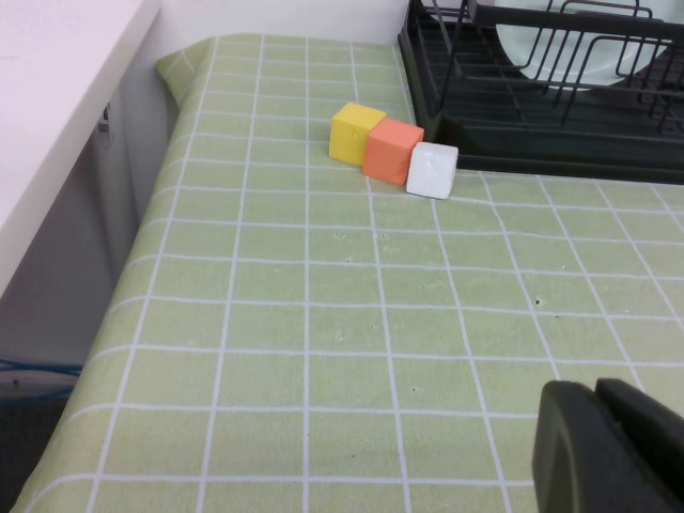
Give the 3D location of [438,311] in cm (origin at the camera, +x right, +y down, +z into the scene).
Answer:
(6.3, 2.9, 40.7)

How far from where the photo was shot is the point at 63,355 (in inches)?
40.92

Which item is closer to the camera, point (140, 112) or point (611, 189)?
point (611, 189)

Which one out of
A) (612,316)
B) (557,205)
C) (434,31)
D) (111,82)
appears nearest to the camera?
(612,316)

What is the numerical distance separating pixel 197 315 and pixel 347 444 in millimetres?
123

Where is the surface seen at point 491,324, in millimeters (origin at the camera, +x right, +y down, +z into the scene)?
(95, 37, 403)

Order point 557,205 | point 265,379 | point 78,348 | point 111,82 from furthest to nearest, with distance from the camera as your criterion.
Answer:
point 78,348
point 111,82
point 557,205
point 265,379

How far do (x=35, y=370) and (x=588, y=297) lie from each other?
92.3cm

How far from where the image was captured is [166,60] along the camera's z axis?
2.483 feet

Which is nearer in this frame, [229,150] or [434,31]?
[229,150]

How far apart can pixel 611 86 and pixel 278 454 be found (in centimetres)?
50.4

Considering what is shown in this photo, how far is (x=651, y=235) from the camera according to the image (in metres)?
0.494

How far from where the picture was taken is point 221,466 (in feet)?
1.017

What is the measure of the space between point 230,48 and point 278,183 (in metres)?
0.270

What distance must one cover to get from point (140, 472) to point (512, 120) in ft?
1.378

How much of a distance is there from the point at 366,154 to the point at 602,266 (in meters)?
0.195

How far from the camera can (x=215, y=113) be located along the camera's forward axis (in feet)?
1.915

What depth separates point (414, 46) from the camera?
689mm

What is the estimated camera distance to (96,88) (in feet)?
1.770

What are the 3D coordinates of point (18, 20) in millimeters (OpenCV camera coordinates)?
(-303, -232, 615)

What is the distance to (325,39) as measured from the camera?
74.5 cm

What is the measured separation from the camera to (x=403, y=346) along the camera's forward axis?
381 millimetres

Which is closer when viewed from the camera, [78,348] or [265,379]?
[265,379]
